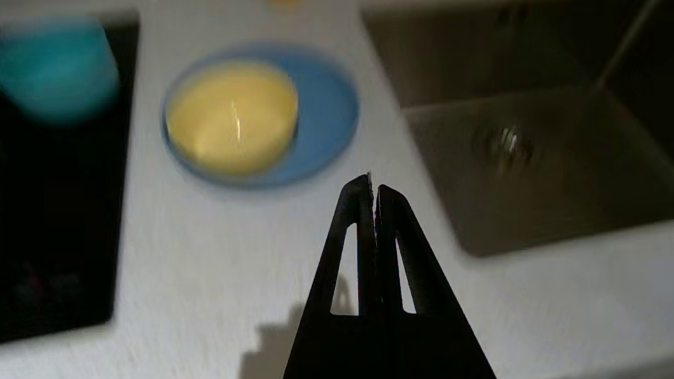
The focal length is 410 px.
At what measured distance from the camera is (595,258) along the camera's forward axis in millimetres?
356

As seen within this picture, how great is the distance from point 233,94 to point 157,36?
0.19 metres

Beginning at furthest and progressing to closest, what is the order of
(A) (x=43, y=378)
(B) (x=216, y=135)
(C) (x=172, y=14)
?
1. (C) (x=172, y=14)
2. (B) (x=216, y=135)
3. (A) (x=43, y=378)

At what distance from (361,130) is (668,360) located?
1.081 ft

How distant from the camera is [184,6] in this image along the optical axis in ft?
1.93

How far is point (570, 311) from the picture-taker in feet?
1.08

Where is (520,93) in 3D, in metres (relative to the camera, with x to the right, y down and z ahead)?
(0.341, -0.178, 0.783)

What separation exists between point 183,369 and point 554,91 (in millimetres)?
790

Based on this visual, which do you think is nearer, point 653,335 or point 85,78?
point 653,335

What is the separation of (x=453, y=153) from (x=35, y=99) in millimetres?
594

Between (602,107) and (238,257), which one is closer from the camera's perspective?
(238,257)

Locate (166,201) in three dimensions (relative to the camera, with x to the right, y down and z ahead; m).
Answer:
(-0.165, 0.012, 0.396)

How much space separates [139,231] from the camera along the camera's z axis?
376mm

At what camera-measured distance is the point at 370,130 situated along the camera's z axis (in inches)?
17.72

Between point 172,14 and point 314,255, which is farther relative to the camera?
point 172,14

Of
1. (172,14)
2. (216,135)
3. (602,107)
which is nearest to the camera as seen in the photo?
(216,135)

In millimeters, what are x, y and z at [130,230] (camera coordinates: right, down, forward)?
(-191, 38, 377)

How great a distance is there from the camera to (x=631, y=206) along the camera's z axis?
0.66 meters

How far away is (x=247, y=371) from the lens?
30.3 cm

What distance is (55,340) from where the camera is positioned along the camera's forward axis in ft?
1.03

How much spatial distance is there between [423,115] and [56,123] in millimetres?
561

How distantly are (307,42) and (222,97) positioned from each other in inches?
6.13

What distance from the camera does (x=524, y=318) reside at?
32.6 cm
